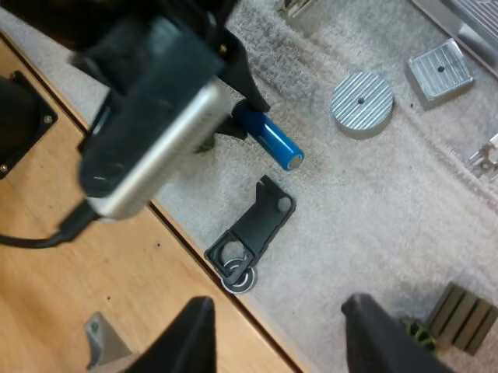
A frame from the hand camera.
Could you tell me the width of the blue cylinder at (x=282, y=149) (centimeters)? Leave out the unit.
1.6
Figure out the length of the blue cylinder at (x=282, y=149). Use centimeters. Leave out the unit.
6.2
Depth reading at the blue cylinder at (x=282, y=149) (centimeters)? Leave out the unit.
31.2
